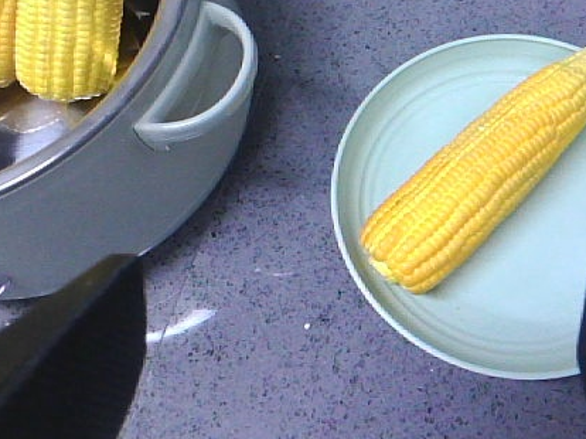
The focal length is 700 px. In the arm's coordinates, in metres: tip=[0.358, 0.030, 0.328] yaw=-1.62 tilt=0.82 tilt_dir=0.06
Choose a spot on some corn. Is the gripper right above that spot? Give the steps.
Corn: pixel (433, 223)
Spot straight below the gripper: (416, 417)
Gap right in the picture ≈ 0.012 m
Gap up in the picture ≈ 0.087 m
Picture right, in the arm's axes = (cos(yaw), sin(yaw)) = (cos(-1.62), sin(-1.62)) = (-0.049, -0.999)
Picture up, in the arm's axes = (-sin(yaw), cos(yaw)) = (0.999, -0.049)
Move = gap right × picture right + gap up × picture up = 0.012 × (-0.049, -0.999) + 0.087 × (0.999, -0.049) = (0.086, -0.016) m
New position = tip + move = (0.358, 0.030) + (0.086, -0.016) = (0.444, 0.014) m
Length of the move = √(0.086² + (-0.016)²) = 0.087 m
Lined up (within 0.02 m)? 0.087 ≥ 0.02, so no
